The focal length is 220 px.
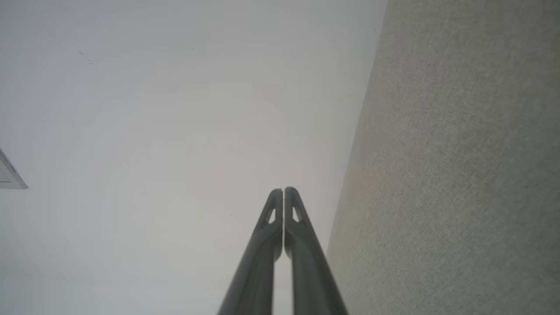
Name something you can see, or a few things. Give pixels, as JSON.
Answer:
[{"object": "pale wall", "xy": [175, 110]}]

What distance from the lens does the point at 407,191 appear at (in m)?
0.226

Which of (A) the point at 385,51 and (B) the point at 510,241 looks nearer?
(B) the point at 510,241

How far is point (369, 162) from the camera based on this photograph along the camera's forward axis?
330 mm

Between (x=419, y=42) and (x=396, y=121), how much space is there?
8.4 cm

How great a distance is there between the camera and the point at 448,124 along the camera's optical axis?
17.4cm

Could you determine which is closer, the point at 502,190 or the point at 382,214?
the point at 502,190

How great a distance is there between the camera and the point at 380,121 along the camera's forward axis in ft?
0.977

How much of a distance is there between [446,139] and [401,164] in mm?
67

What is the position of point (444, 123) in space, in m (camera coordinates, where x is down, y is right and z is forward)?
(-0.030, 0.139, 0.178)

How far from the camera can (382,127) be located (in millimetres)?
291

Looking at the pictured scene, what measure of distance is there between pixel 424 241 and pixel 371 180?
12.5 cm

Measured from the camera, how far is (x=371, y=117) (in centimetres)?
33.3

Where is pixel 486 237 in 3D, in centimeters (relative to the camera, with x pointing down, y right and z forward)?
(5.4, 14.1, 14.1)

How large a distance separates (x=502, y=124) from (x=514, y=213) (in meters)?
0.055

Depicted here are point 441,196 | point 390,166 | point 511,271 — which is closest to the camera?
point 511,271

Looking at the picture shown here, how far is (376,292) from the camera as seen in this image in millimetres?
288

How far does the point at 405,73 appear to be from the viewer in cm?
24.1
